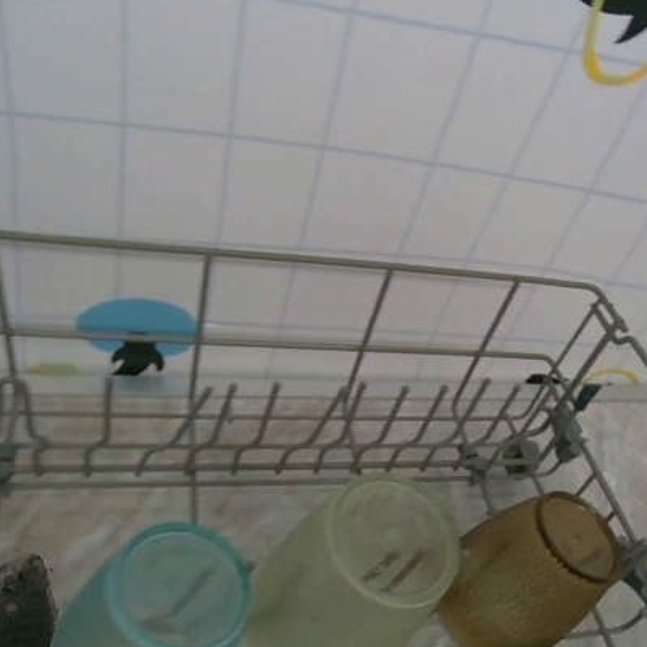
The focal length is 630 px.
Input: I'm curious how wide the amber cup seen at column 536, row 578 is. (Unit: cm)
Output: About 6.6 cm across.
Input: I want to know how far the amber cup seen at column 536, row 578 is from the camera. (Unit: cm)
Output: The depth is 29.6 cm.
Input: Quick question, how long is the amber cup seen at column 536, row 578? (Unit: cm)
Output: I'd guess 9.8 cm.
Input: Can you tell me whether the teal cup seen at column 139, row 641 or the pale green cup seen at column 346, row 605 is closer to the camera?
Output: The nearer one is the teal cup.
